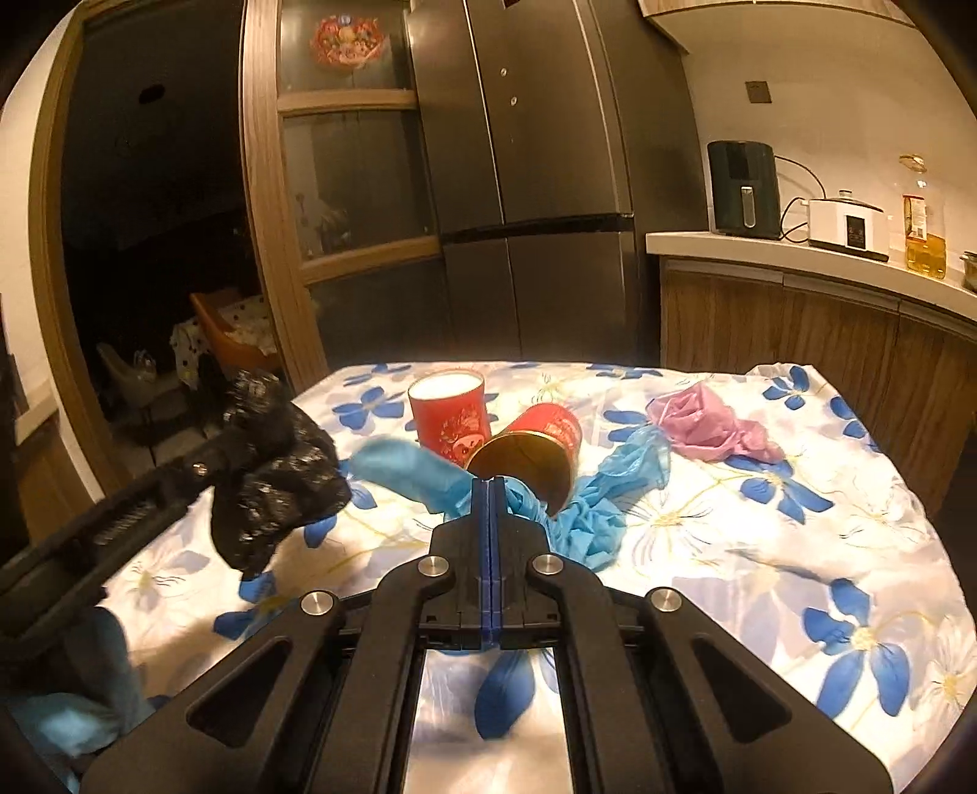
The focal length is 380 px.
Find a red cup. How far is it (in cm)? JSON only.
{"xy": [446, 400], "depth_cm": 23.9}
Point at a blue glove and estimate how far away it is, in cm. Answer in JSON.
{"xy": [585, 530], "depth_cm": 19.8}
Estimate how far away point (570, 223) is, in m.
0.822
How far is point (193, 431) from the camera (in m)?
2.043
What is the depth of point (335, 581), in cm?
20.5
